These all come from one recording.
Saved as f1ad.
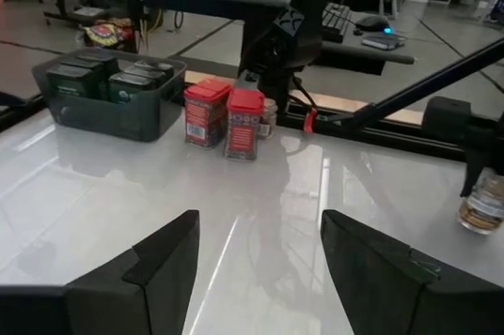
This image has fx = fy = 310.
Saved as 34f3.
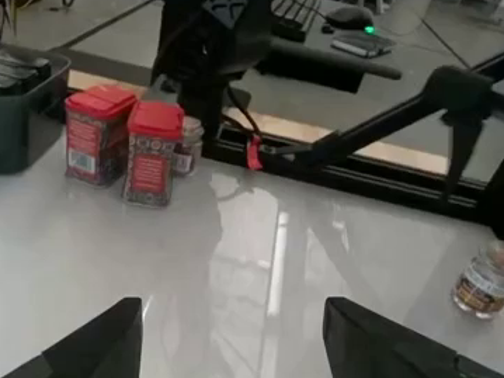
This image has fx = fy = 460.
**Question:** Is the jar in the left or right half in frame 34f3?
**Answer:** right

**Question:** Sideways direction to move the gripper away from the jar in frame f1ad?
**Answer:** left

